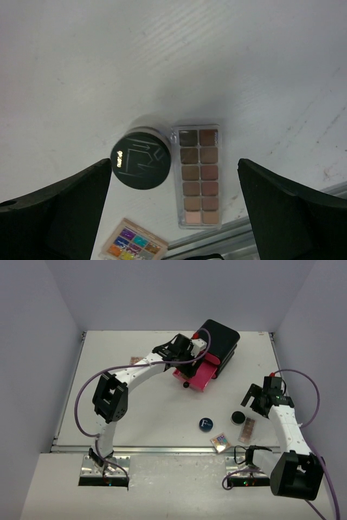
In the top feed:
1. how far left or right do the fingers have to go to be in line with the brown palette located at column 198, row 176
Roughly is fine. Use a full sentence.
Measured sideways from the fingers, the position of the brown palette located at column 198, row 176 is 27 mm right.
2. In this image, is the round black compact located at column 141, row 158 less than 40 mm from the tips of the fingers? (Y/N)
N
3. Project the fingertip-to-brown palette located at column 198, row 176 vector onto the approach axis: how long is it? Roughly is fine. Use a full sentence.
The forward distance from the fingertips along the gripper's pointing direction to the brown palette located at column 198, row 176 is 41 mm.
